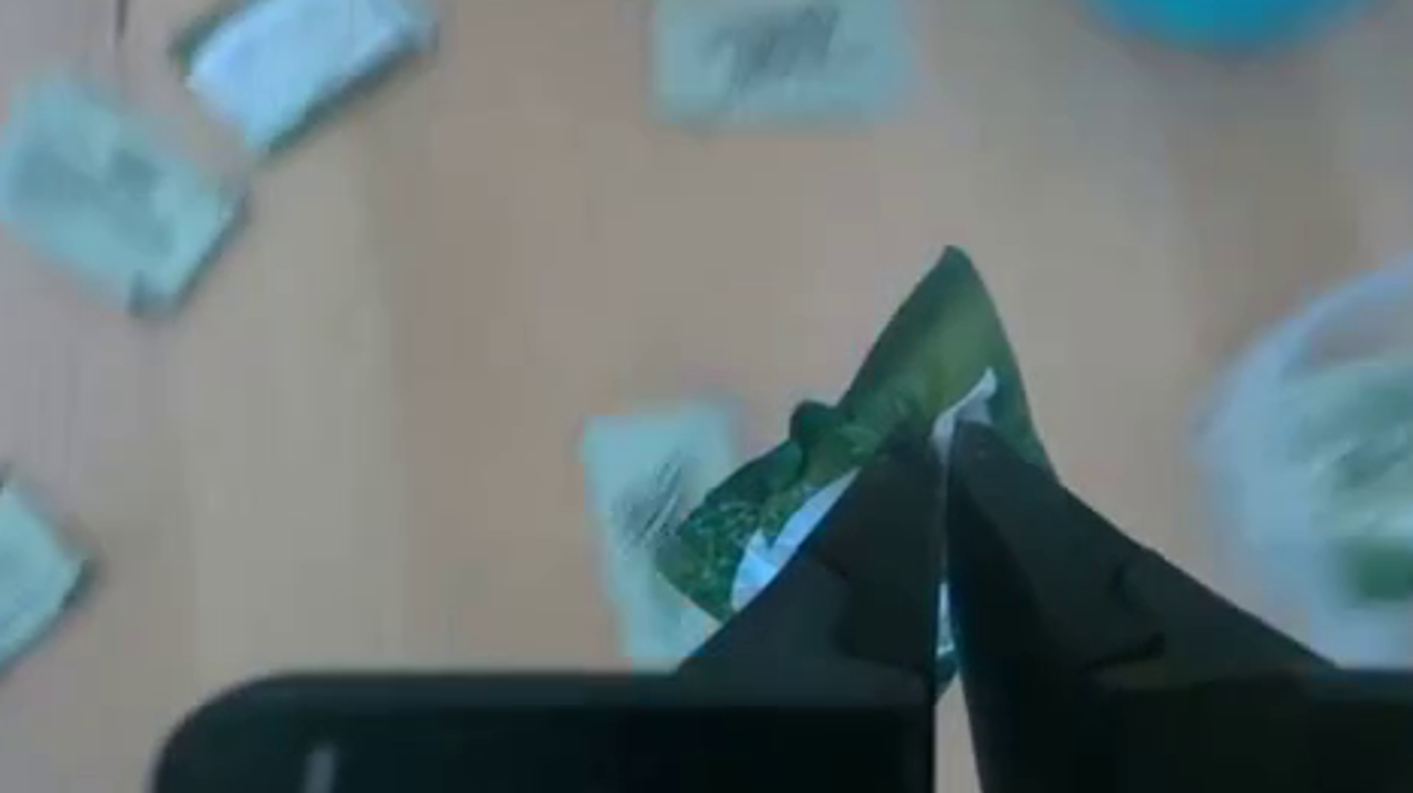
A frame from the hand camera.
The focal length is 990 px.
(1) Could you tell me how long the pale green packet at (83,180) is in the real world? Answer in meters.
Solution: 0.055
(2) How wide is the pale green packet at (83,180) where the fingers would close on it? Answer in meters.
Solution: 0.036
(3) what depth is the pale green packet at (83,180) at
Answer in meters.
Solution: 0.217
